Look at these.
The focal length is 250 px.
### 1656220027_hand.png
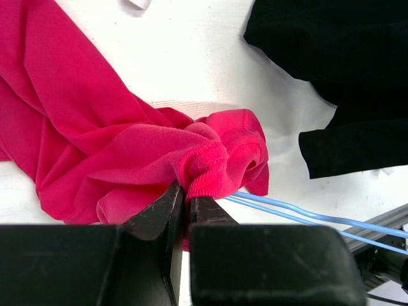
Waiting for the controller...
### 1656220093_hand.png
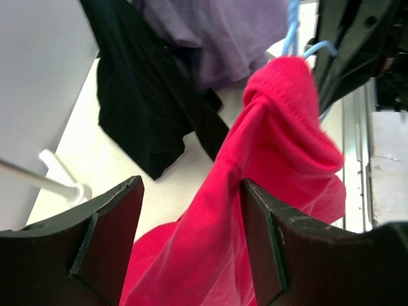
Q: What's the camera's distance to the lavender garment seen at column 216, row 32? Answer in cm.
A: 33.0 centimetres
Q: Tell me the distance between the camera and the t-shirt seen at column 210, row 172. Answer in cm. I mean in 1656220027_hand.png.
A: 12.3 centimetres
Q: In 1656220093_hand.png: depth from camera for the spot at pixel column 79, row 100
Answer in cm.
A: 74.3 centimetres
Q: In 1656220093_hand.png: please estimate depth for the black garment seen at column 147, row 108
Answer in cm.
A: 39.7 centimetres
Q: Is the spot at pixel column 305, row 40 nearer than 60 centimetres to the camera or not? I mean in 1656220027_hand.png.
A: Yes
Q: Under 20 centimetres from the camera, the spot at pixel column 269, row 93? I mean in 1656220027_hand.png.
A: No
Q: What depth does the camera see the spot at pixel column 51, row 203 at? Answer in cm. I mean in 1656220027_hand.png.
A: 26.4 centimetres
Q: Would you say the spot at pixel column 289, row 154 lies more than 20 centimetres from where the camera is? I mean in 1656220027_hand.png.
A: Yes
